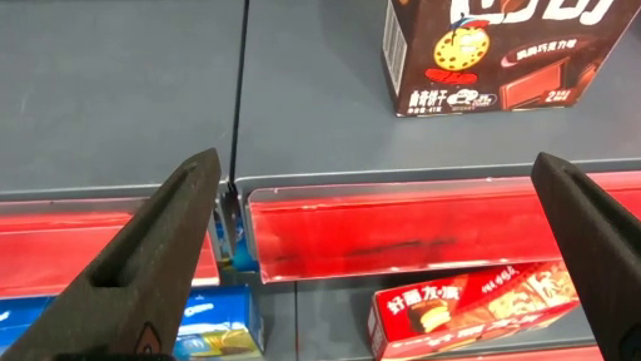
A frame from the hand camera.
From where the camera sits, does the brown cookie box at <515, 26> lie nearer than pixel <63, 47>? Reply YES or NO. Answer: YES
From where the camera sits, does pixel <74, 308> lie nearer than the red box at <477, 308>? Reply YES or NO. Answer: YES
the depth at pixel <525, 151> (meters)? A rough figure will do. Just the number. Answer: 0.18
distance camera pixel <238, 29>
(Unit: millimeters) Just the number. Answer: 226
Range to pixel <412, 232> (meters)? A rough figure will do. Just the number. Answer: 0.17
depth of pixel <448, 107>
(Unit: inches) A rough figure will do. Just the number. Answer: 7
